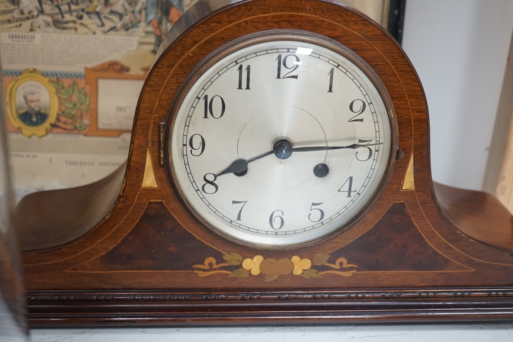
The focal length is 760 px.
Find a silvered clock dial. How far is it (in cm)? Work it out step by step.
Location: (281, 139)
Endpoints: (170, 170), (392, 108)
Apparent span = √((392 - 170)² + (170 - 108)²) = 230 px
Actual span ≈ 14.7 cm
Distance from the camera = focal length · actual span / apparent span = 760 · 14.7 / 230 = 48.6 cm
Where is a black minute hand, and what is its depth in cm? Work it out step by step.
Location: (334, 147)
Endpoints: (292, 150), (382, 142)
Apparent span = √((382 - 292)² + (150 - 142)²) = 90 px
Actual span ≈ 5.8 cm
Distance from the camera = focal length · actual span / apparent span = 760 · 5.8 / 90 = 49.0 cm
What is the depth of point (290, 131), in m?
0.487
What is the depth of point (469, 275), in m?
0.524
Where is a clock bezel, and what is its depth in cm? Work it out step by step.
Location: (253, 42)
Endpoints: (165, 138), (392, 110)
Apparent span = √((392 - 165)² + (138 - 110)²) = 229 px
Actual span ≈ 14.3 cm
Distance from the camera = focal length · actual span / apparent span = 760 · 14.3 / 229 = 47.5 cm
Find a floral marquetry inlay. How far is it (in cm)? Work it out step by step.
Location: (274, 266)
Endpoints: (192, 266), (357, 266)
Apparent span = 357 - 192 = 165 px
Actual span ≈ 11.0 cm
Distance from the camera = focal length · actual span / apparent span = 760 · 11.0 / 165 = 50.7 cm
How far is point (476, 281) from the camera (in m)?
0.527
